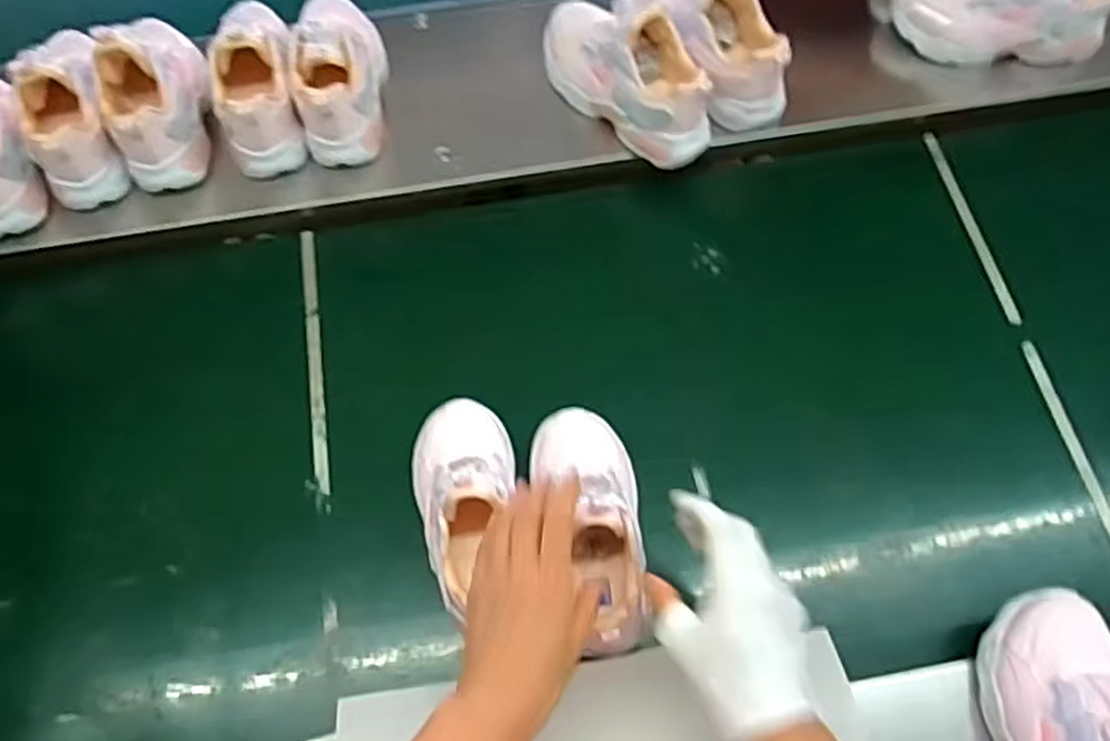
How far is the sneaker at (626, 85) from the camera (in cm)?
71.0
